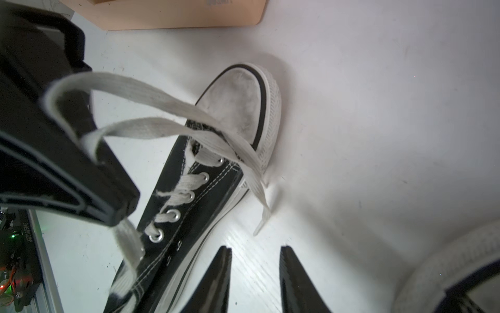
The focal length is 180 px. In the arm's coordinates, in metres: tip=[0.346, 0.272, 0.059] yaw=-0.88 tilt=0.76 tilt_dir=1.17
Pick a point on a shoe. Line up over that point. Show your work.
Shoe: pixel (455, 282)
Going straight down, the gripper lands at: (251, 256)
Offset right in the picture ≈ 0.091 m
Offset up in the picture ≈ -0.006 m
Picture right, in the arm's axes = (cos(yaw), sin(yaw)) = (cos(-0.88), sin(-0.88)) = (0.637, -0.771)
Picture up, in the arm's axes = (-sin(yaw), cos(yaw)) = (0.771, 0.637)
Move = offset right * picture right + offset up * picture up = 0.091 * (0.637, -0.771) + (-0.006) * (0.771, 0.637) = (0.053, -0.074) m
New position = tip + move = (0.346, 0.272) + (0.053, -0.074) = (0.399, 0.198) m
Distance to move = sqrt(0.053^2 + (-0.074)^2) = 0.091 m
Lined up before moving (within 0.02 m)? 0.091 >= 0.02, so no
